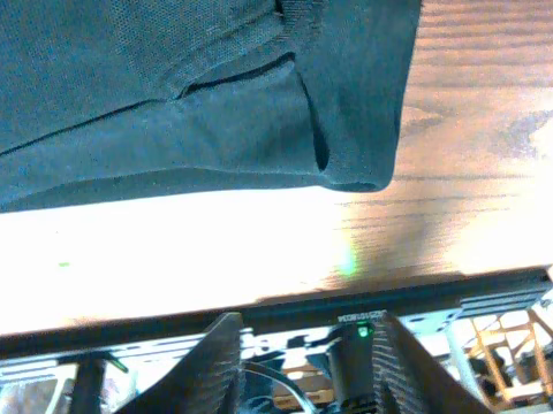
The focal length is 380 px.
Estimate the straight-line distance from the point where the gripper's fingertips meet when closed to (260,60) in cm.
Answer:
11.7

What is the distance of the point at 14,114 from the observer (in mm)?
162

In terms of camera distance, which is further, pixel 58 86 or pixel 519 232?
pixel 519 232

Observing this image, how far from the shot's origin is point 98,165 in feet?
0.618

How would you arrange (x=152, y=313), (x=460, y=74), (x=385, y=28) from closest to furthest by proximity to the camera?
(x=385, y=28) < (x=460, y=74) < (x=152, y=313)

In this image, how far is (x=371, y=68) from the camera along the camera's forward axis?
165 millimetres

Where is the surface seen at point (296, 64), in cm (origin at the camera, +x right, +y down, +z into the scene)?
(0.9, -6.2, 16.2)

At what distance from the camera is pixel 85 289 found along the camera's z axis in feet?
0.968

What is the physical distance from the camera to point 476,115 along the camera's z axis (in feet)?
0.640

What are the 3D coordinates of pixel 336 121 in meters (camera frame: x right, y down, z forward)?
(0.029, -0.041, 0.177)

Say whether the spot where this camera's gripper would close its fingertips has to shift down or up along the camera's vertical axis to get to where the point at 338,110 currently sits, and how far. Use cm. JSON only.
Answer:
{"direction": "up", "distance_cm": 8.0}

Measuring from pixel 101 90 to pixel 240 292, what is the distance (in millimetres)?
210

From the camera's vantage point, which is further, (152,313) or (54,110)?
(152,313)

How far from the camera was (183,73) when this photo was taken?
15.7cm

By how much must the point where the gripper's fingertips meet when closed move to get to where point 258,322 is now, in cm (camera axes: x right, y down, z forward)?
(-2.4, 7.0, 24.6)

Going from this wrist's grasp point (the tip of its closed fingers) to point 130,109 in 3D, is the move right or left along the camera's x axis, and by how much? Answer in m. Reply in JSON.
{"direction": "left", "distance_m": 0.072}

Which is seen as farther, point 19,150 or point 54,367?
point 54,367

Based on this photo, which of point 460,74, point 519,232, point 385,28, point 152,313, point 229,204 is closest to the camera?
point 385,28

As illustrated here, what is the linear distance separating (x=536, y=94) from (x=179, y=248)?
9.37 inches

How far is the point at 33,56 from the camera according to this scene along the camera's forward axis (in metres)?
0.148

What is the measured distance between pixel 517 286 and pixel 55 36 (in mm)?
410

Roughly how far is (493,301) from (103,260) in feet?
1.165

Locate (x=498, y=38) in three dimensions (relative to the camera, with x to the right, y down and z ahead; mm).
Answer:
(101, -77, 161)

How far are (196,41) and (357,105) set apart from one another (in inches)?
3.01

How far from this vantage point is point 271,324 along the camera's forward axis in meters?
0.338

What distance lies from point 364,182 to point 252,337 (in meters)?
0.198

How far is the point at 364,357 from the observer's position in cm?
32.7
